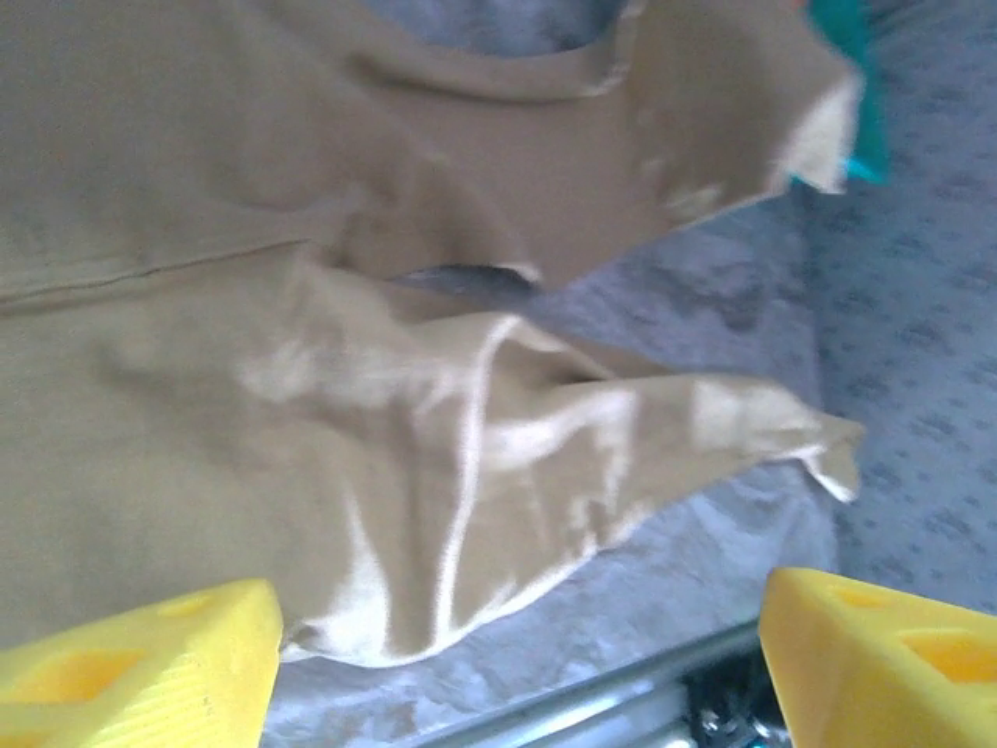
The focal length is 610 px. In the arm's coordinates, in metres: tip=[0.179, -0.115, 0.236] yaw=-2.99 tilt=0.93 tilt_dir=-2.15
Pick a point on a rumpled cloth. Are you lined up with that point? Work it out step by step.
Rumpled cloth: pixel (390, 466)
Going straight down, the gripper lands at: (163, 533)
Gap right in the image ~ 0.094 m
Gap up in the image ~ 0.031 m
Image right, in the arm's axes = (cos(yaw), sin(yaw)) = (cos(-2.99), sin(-2.99)) = (-0.989, -0.151)
Image up, in the arm's axes = (-sin(yaw), cos(yaw)) = (0.151, -0.989)
Move = gap right * image right + gap up * image up = 0.094 * (-0.989, -0.151) + 0.031 * (0.151, -0.989) = (-0.088, -0.045) m
Goal = tip + move = (0.179, -0.115) + (-0.088, -0.045) = (0.091, -0.160) m
Length of the move = sqrt((-0.088)**2 + (-0.045)**2) = 0.099 m
Lined up (within 0.02 m)? 0.099 >= 0.02, so no
